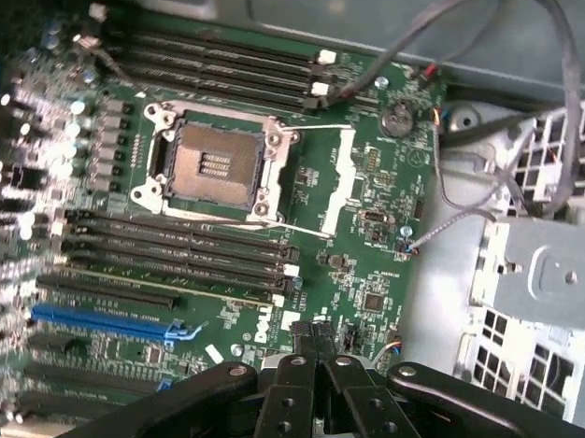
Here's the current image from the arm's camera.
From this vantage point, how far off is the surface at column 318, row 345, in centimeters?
13 centimeters.

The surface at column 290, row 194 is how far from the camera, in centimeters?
25 centimeters.

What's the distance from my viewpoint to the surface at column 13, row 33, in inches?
9 inches.

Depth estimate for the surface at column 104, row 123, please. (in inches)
10 inches.

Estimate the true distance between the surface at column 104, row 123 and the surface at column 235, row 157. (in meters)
0.09 meters.

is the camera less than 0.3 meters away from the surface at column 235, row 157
Yes.

